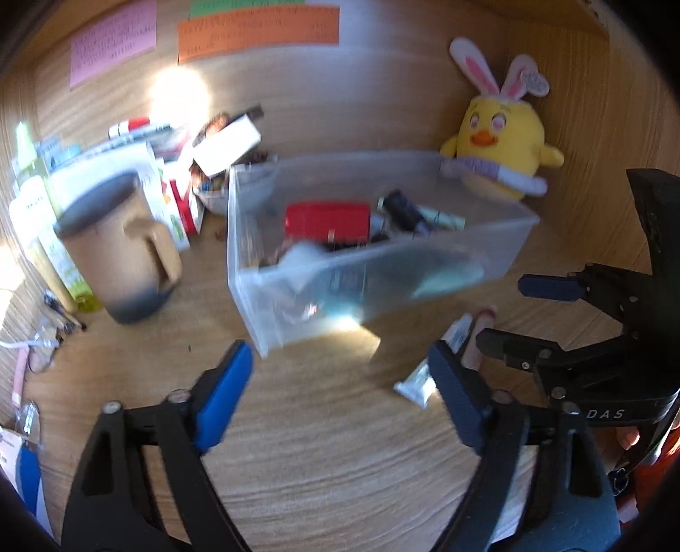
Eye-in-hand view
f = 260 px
What's the camera depth reading for the spot at pixel (x=502, y=386)? -> ~15.2 cm
How far is the desk located at (x=340, y=459) from where the picture was taken? -> ~12.4 cm
Compared with the spot at pixel (x=492, y=349), is the red box located at (x=327, y=220) closer to the camera? -> no
Of the spot at pixel (x=361, y=204) and the spot at pixel (x=370, y=459), which sits deeper in the scene? -> the spot at pixel (x=361, y=204)
Looking from the camera, how much further away is the spot at pixel (x=542, y=322) than the lidded mug located at (x=114, y=250)? -> ~5.6 cm
From the camera's point of view, is the spot at pixel (x=547, y=175) more than 60 cm away? -> no
Along the viewing direction, how far away is the spot at pixel (x=160, y=387)? -> ~14.6 cm
